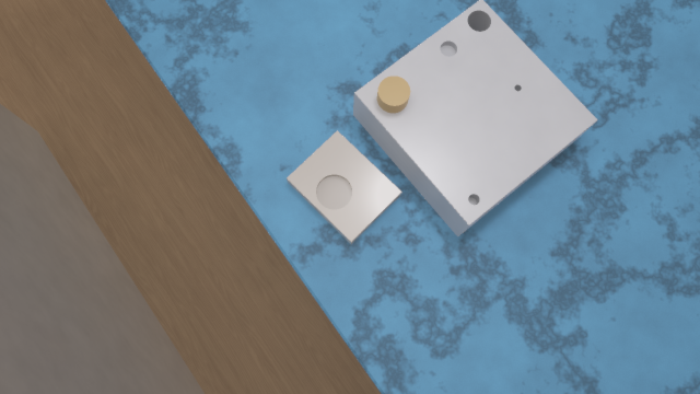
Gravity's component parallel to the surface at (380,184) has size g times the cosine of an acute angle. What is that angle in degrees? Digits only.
90
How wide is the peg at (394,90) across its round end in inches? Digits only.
1.0
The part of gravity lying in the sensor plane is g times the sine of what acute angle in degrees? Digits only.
14
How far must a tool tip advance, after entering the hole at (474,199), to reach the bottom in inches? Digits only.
0.5
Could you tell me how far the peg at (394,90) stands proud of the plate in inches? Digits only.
0.6
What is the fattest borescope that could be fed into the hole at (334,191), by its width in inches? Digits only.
1.2
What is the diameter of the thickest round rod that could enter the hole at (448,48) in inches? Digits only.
0.6
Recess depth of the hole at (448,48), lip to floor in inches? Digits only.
0.3
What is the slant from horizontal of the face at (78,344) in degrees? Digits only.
90
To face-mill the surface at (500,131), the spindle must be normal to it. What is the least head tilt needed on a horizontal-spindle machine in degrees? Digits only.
90
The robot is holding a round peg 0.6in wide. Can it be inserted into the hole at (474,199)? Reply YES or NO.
NO
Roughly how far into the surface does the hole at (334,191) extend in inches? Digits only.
0.2
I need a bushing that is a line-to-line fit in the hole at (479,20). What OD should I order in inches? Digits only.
0.8
